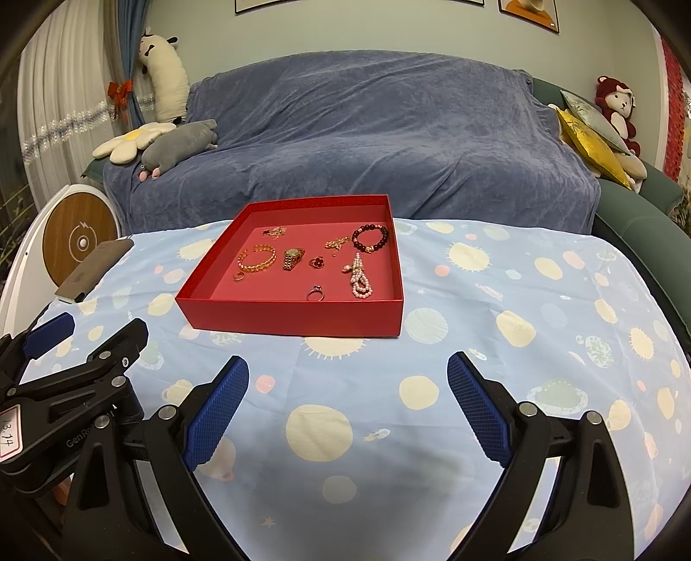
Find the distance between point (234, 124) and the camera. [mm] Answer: 1182 mm
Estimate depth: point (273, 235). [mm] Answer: 425 mm
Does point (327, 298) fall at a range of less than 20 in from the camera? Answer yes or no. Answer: yes
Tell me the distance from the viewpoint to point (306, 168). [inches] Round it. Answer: 32 in
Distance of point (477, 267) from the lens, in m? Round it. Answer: 0.33 m
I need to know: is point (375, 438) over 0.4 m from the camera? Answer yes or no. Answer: no
